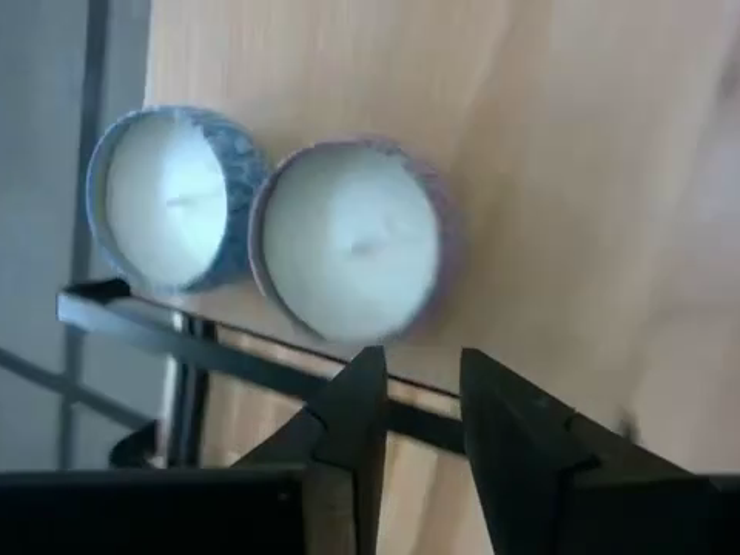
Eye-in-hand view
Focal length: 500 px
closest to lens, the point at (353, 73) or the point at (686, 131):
The point at (686, 131).
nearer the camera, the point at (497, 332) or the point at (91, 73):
The point at (497, 332).
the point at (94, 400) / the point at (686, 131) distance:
1.81 m.
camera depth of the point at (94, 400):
1.61 m.
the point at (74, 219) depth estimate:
1.55 m.
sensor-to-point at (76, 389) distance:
1.63 m.
